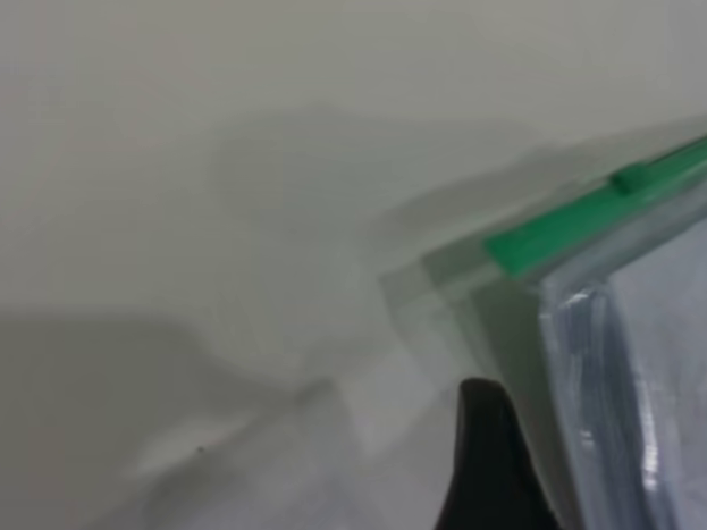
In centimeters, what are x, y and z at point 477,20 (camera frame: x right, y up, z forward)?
(3.9, 7.6, 21.8)

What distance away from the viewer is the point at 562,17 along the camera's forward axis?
9.44 inches

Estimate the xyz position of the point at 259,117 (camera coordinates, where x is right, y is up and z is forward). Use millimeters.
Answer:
(-23, 37, 173)

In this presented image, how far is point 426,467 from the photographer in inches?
7.04

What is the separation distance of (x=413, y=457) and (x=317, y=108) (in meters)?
0.094

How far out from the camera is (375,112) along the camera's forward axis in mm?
192

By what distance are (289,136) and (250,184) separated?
0.017m

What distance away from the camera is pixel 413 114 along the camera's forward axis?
20.0 cm

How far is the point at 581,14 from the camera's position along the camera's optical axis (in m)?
0.247

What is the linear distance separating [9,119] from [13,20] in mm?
24

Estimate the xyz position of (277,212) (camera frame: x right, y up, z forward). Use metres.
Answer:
(-0.019, 0.013, 0.170)

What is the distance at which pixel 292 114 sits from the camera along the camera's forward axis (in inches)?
7.01

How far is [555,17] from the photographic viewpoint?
9.37 inches

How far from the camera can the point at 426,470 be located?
179mm

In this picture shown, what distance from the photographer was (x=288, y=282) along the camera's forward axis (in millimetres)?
171
